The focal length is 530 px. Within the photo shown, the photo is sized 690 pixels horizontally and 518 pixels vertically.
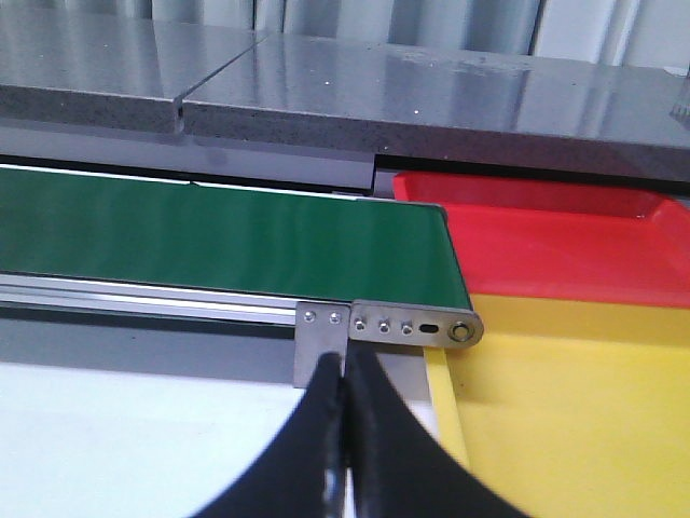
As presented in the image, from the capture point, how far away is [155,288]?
12.65 inches

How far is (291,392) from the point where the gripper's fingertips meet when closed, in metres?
0.24

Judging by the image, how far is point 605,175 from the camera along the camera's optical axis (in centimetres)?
59.8

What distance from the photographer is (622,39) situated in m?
1.10

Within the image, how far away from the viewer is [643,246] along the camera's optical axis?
1.843ft

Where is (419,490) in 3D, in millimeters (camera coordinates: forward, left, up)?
(66, -9, -30)

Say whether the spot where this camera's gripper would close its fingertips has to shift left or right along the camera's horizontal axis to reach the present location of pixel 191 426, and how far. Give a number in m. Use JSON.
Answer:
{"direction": "left", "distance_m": 0.095}

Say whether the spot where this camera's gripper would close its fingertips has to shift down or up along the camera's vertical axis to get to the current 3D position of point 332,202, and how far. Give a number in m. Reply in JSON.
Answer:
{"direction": "up", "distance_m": 0.070}

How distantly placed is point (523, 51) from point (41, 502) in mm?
1206

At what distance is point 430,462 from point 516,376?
0.32 meters

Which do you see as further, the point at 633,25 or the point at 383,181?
the point at 633,25

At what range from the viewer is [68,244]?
1.159 ft

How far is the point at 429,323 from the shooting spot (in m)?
0.32

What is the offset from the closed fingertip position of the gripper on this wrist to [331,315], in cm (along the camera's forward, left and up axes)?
(20.6, 1.1, -1.0)

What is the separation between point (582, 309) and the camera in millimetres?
404

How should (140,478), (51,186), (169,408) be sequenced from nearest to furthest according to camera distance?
(140,478) → (169,408) → (51,186)

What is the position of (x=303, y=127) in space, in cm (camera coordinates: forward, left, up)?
(58.4, 5.0, 13.2)

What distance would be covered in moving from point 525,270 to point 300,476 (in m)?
0.46

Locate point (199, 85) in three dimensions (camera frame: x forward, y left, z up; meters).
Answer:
(0.649, 0.182, 0.198)

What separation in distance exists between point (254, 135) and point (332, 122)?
8.9 centimetres

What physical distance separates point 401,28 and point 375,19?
2.46 inches

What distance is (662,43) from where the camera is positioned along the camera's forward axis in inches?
43.50

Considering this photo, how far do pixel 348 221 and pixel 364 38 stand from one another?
2.967ft

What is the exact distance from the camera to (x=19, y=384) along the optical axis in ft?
1.11

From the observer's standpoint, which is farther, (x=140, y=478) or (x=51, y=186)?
(x=51, y=186)

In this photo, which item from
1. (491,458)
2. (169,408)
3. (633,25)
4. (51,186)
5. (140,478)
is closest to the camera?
(140,478)

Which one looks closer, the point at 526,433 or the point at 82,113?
the point at 526,433
